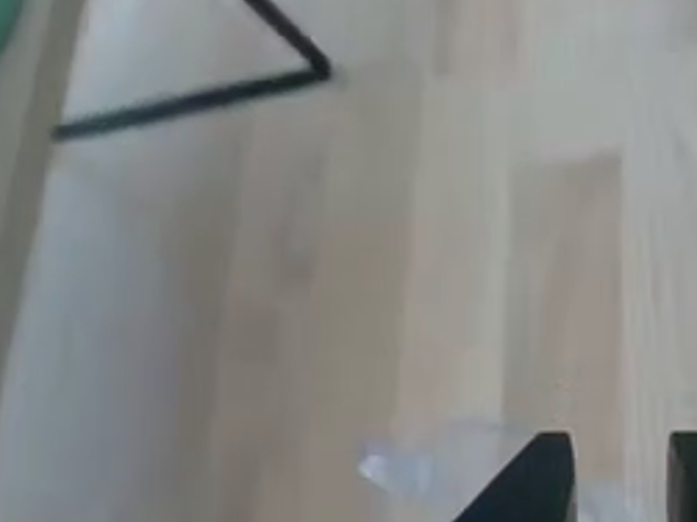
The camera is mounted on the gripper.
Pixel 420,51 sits 16.8in from the camera.
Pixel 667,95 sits 13.7in from the camera.
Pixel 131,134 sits 20.2in from the camera.
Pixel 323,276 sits 16.1in from the camera.
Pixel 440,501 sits 13.2in from the camera.
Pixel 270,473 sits 15.1in from the camera.
